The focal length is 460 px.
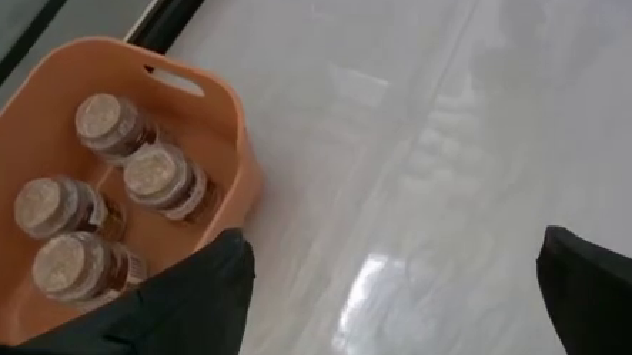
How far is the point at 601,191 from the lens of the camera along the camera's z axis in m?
0.268

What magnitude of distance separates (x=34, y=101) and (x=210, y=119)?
0.339 ft

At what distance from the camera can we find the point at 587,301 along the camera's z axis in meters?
0.082

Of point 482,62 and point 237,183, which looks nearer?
point 237,183

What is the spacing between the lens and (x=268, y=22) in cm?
37.4

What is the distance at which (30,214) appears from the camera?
27.5 cm

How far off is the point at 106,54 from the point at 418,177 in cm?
21.2

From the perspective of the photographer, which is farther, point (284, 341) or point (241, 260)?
point (284, 341)

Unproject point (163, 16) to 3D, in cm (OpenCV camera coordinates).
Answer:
(-12.3, -13.1, 38.2)

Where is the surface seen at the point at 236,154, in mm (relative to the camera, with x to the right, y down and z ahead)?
(-54, -16, 324)

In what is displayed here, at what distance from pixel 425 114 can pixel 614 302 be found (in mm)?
249

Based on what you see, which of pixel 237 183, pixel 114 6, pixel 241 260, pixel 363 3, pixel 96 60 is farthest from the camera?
pixel 114 6

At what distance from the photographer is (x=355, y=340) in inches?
10.65

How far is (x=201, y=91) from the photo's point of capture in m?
0.286

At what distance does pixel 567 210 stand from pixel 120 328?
27.2 centimetres

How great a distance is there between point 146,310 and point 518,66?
0.309 m

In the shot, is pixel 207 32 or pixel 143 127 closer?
pixel 143 127

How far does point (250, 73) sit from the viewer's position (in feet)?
1.176

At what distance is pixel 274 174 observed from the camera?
32.2cm

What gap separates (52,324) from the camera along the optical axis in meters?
0.313

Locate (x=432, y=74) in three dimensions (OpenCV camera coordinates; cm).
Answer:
(8.4, -7.3, 32.3)

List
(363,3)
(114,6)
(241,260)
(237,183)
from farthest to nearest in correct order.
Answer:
1. (114,6)
2. (363,3)
3. (237,183)
4. (241,260)

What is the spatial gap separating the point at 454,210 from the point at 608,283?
213 mm
